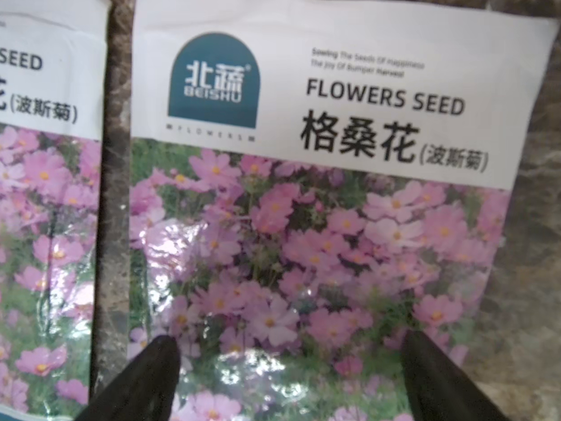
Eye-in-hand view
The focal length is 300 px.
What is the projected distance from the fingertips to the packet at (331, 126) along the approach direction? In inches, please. 0.9 in
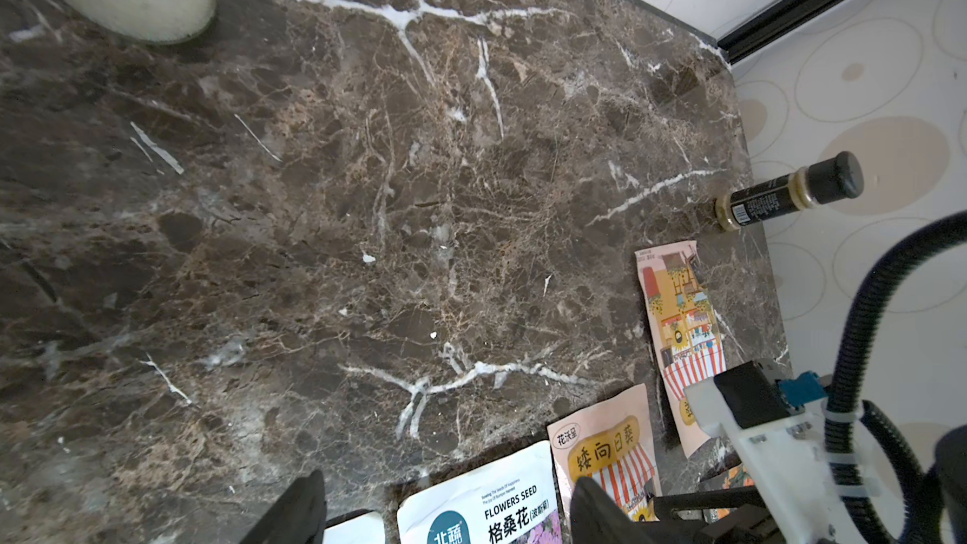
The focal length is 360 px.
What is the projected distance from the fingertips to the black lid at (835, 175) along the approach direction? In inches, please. 10.7 in
